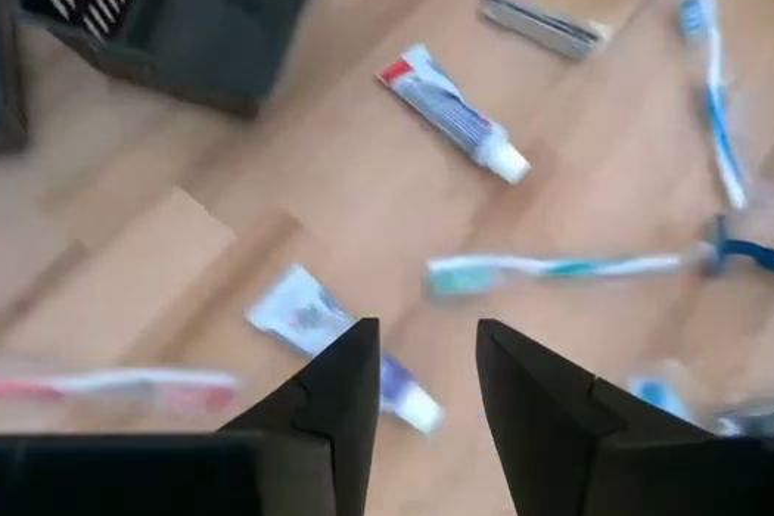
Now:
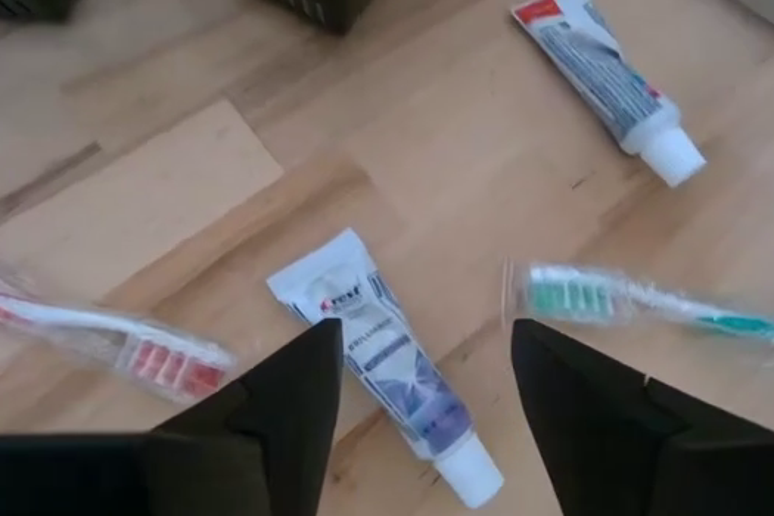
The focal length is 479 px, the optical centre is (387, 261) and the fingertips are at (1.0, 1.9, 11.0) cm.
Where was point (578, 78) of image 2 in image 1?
[433, 118]
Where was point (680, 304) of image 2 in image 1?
[533, 264]
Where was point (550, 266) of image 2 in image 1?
[443, 259]
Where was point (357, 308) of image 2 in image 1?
[316, 320]
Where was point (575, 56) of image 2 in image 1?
[428, 103]
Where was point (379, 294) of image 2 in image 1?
[329, 305]
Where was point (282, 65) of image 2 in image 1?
[212, 150]
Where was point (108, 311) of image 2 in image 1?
[128, 368]
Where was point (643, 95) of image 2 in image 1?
[479, 125]
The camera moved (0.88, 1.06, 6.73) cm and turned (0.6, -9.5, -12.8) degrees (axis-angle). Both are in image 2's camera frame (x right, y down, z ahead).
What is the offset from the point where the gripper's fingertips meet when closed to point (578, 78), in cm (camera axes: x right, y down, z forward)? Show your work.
Match in image 1: (433, 118)
Lens distortion: small
Corrected for the turn = (433, 118) rotated by (-0.6, 9.5, 12.8) degrees = (546, 142)
Parallax in y = 142 - 78 = 64 px
Pixels from centre = 142 - 261 = -119 px
Depth = (focal length · move down - pixels from centre · move ahead) / parallax = (479 · 1.06 - (-119) · 6.73) / 64 = (507.74 - (-800.87)) / 64 = 1308.61 / 64 = 20.4 cm
Right of the camera = (x - centre x) · depth / focal length = (578 - 387) · 20.4 / 479 = 8.1 cm
Down from the camera = (y - centre y) · depth / focal length = (78 - 261) · 20.4 / 479 = -7.8 cm
Offset = (right, down, depth) - fingertips = (8.1, -7.8, 20.4) - (1.0, 1.9, 11.0) = (7.1, -9.7, 9.4) cm
Between the fingers? no
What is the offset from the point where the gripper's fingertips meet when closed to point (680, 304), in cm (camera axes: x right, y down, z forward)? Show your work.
Match in image 1: (533, 264)
Lens distortion: small
Corrected for the turn = (533, 264) rotated by (-0.6, 9.5, 12.8) degrees = (619, 313)
Parallax in x = 619 - 680 = -61 px
Pixels from centre = 619 - 387 = 232 px
Depth = (focal length · move right - pixels from centre · move ahead) / parallax = (479 · 0.88 - 232 · 6.73) / (-61) = (421.52 - 1561.36) / (-61) = -1139.84 / (-61) = 18.7 cm
Right of the camera ≈ 11.6 cm
Down from the camera ≈ 1.7 cm
Offset = (right, down, depth) - fingertips = (11.6, 1.7, 18.7) - (1.0, 1.9, 11.0) = (10.6, -0.2, 7.7) cm
Between the fingers? no
